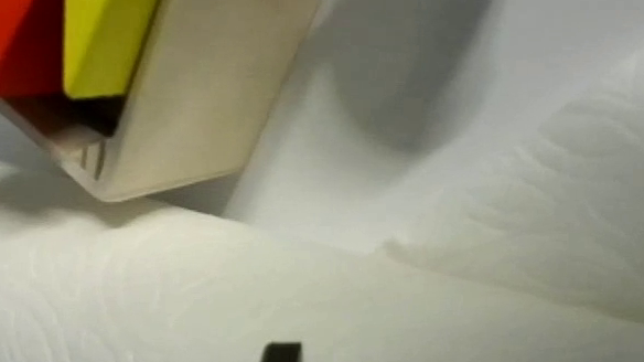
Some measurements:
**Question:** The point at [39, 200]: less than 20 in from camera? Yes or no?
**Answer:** yes

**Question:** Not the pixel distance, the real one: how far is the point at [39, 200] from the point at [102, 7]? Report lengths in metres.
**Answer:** 0.09 m

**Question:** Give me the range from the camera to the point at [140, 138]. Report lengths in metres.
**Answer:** Maybe 0.22 m.

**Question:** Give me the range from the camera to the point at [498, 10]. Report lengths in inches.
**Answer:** It's roughly 9 in from the lens.

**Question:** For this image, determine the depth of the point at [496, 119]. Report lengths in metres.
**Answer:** The point at [496, 119] sits about 0.23 m away.

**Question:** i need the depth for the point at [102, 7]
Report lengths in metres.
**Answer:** About 0.19 m.

